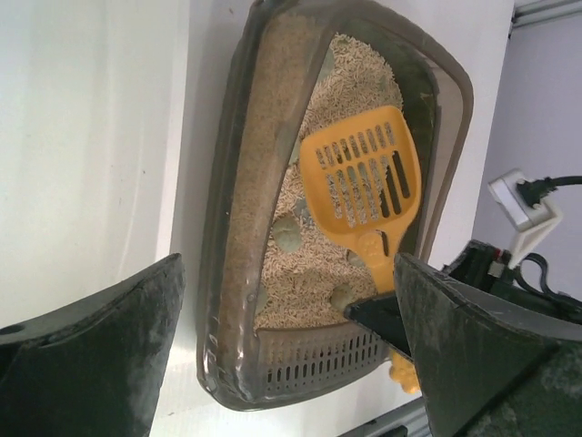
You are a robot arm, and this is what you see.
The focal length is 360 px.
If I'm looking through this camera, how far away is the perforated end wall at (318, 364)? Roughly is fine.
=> Roughly 330 millimetres
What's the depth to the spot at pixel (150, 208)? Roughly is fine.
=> Roughly 218 millimetres
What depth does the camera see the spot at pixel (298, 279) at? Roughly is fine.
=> Roughly 382 millimetres
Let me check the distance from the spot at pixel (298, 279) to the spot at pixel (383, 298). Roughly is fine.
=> Roughly 118 millimetres
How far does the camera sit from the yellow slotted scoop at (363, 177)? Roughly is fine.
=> Roughly 308 millimetres
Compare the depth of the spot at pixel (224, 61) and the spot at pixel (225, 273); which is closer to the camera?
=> The spot at pixel (225, 273)
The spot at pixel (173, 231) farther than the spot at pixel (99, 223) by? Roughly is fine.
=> Roughly 42 millimetres
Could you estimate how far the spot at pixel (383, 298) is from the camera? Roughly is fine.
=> Roughly 285 millimetres
